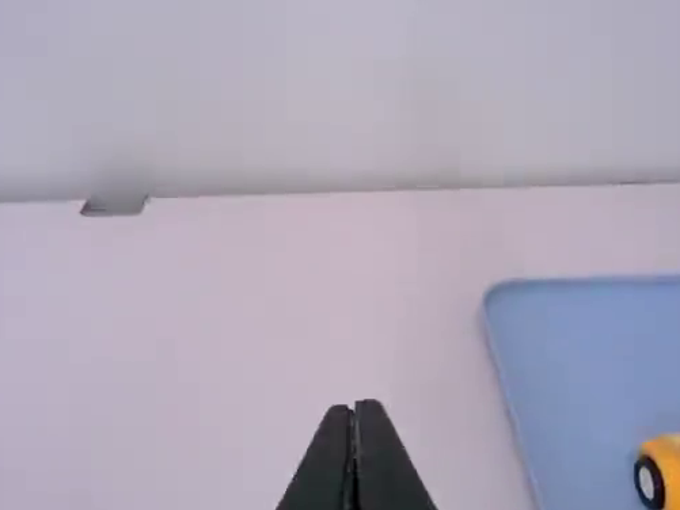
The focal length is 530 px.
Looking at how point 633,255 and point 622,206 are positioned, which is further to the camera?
point 622,206

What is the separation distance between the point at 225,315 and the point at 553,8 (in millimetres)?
407

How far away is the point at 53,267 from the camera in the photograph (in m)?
0.495

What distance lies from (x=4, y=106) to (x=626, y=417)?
62.4cm

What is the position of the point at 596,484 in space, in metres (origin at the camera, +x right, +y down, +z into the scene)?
(0.153, 0.137, 0.315)

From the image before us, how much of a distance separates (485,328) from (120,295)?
30.8cm

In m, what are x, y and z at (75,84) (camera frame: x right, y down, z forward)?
(-0.265, -0.171, 0.530)

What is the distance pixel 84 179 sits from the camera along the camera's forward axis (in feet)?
1.951

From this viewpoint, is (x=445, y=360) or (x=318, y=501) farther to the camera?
(x=445, y=360)

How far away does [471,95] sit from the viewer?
533 mm

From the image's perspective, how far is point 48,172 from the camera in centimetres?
58.9

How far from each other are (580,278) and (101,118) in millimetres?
491

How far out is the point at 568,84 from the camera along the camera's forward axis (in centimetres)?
52.5

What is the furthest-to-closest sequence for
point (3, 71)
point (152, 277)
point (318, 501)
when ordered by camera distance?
point (3, 71) > point (152, 277) > point (318, 501)

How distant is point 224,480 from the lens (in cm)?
33.3

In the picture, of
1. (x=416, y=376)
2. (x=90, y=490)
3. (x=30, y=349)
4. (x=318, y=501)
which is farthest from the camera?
(x=30, y=349)

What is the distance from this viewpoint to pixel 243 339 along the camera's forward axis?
42.0 cm

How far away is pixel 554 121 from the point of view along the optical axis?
550mm

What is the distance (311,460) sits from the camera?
0.232ft

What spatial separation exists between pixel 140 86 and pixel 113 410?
12.62 inches

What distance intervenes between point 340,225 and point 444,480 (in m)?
0.272

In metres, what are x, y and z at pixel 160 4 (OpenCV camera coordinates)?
(-0.165, -0.231, 0.483)

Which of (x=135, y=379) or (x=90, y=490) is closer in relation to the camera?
(x=90, y=490)
